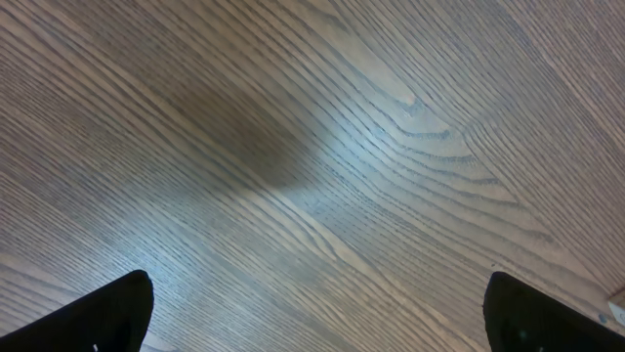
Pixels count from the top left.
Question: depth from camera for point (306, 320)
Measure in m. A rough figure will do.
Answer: 0.27 m

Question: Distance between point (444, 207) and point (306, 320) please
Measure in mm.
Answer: 151 mm

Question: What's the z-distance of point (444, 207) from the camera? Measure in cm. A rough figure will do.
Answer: 26 cm

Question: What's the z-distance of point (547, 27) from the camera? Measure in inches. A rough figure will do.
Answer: 9 in

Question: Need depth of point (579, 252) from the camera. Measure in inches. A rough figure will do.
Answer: 11 in

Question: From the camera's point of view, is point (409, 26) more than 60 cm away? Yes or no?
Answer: No

